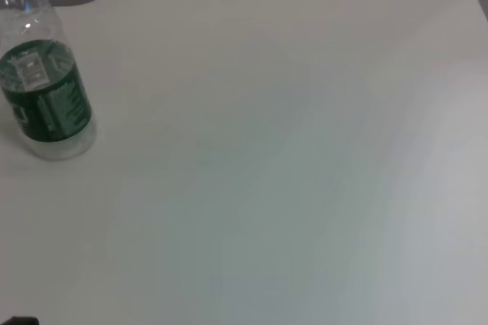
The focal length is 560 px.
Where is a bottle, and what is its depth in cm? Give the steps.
Pixel: (43, 93)
Edge pixels: (0, 87), (74, 58)
Apparent span = √((74 − 0)² + (87 − 58)²) = 79 px
True span ≈ 5.2 cm
Depth = focal length × true span / apparent span = 560 × 5.2 / 79 = 36.9 cm
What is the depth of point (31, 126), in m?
0.406
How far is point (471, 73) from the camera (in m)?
0.561
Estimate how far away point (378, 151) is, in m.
0.482
